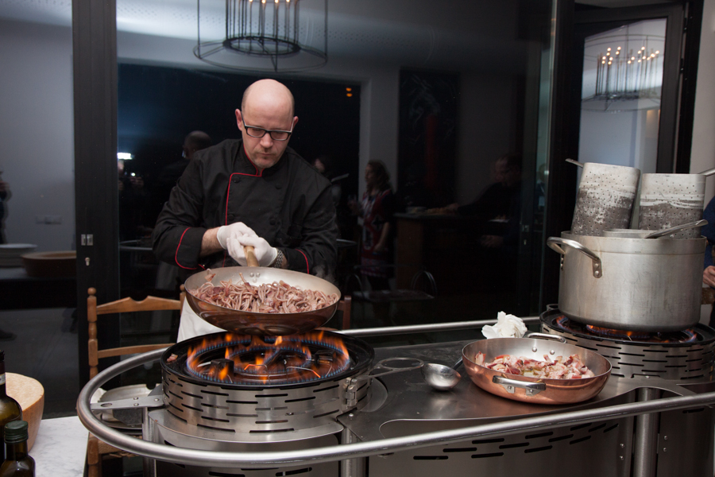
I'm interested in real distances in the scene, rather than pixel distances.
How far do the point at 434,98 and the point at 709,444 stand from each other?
9.58 ft

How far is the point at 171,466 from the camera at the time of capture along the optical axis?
127 cm

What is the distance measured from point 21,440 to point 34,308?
8.49 feet

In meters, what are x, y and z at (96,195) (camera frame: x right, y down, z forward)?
(-1.62, -0.26, 3.24)

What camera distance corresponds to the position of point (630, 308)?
60.7 inches

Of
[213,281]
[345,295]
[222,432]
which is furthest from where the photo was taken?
[345,295]

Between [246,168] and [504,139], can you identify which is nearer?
[246,168]

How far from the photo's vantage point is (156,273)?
3449mm

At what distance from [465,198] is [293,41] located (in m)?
1.73

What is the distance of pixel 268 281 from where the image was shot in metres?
1.71

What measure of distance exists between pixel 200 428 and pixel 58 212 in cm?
259

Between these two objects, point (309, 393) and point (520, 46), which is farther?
point (520, 46)

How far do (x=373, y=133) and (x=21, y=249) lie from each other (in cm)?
243

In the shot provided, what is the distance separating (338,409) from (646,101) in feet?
14.2

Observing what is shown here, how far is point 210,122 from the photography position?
11.3 ft

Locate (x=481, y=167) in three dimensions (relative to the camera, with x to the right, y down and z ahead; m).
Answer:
(0.97, -0.56, 4.10)

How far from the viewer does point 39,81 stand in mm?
3166

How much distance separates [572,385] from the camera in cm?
128

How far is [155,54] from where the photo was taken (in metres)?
3.31

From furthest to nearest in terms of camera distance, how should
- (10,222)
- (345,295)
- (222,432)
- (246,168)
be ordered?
(345,295) → (10,222) → (246,168) → (222,432)

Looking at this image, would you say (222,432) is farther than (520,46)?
No

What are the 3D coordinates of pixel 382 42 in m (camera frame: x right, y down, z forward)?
(0.18, -1.44, 3.84)

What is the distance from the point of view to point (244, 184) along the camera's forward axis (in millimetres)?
2375
